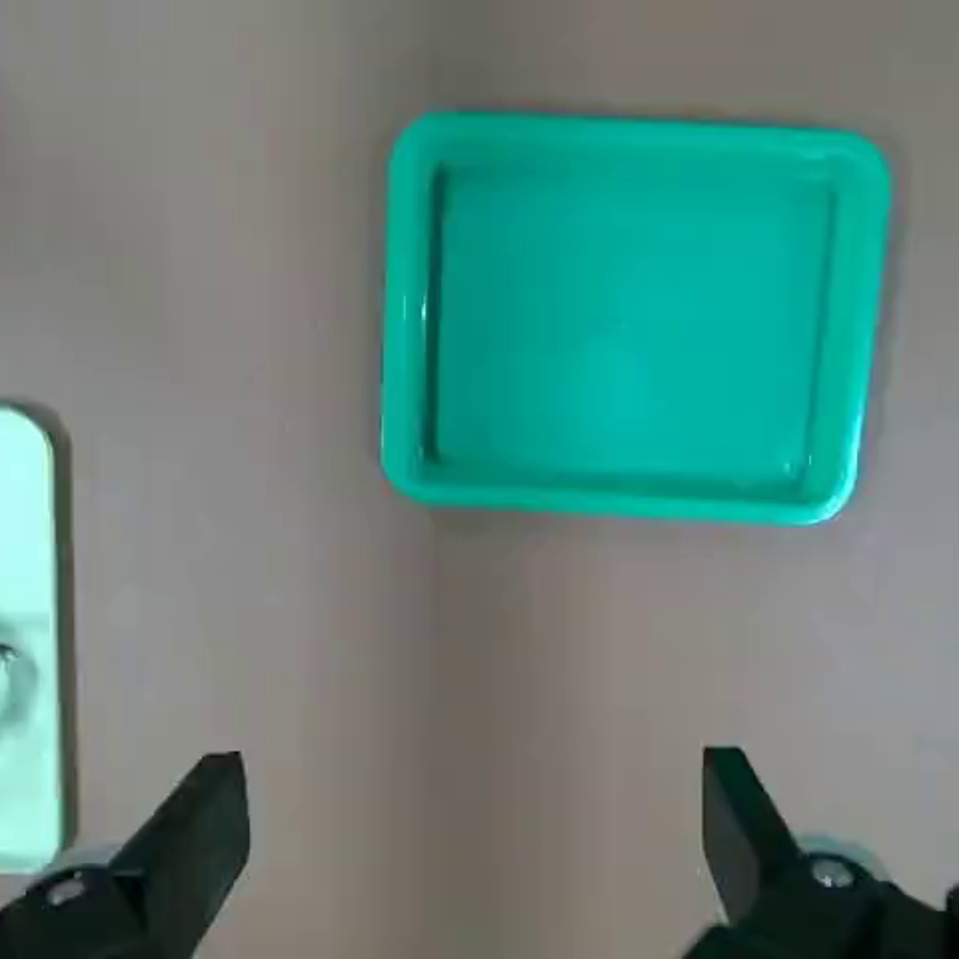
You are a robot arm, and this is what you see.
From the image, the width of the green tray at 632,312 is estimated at 33.8 cm.
